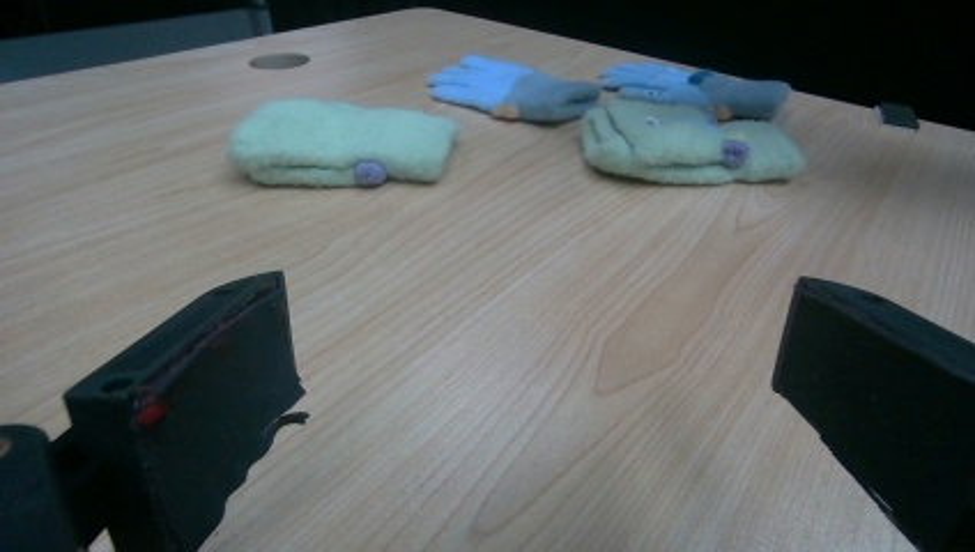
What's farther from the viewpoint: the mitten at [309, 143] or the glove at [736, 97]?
The glove.
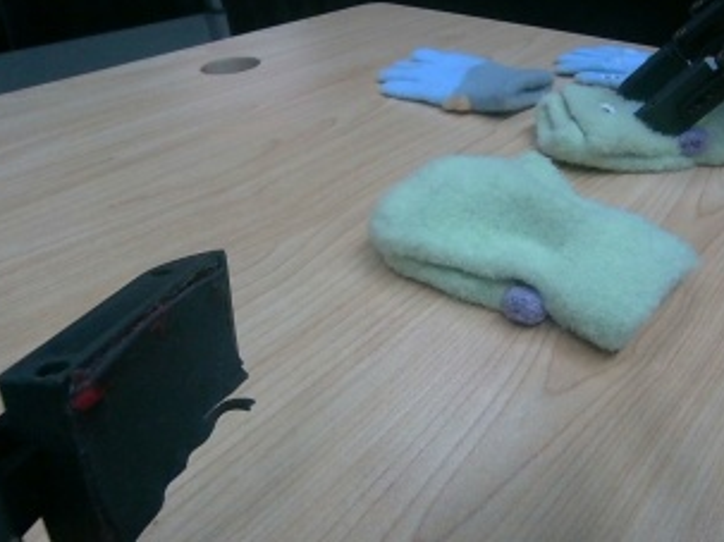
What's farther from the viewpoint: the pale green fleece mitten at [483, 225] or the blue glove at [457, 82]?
The blue glove.
